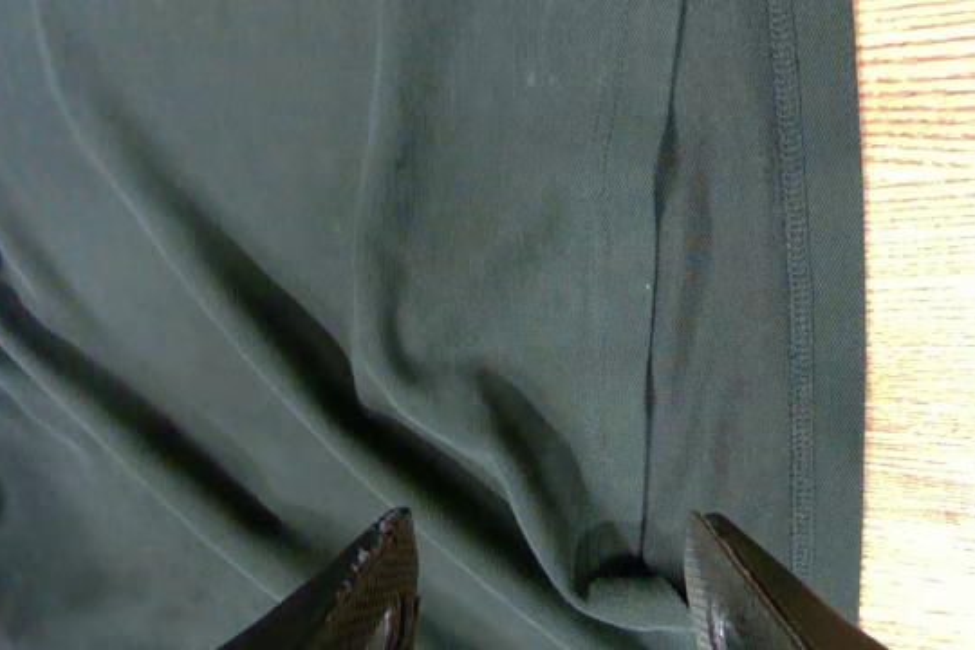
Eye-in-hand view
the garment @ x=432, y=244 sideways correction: left: 46 mm
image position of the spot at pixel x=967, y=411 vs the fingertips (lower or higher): higher
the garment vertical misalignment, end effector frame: up: 12 mm
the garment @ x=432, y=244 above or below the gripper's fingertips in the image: above
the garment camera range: 200 mm
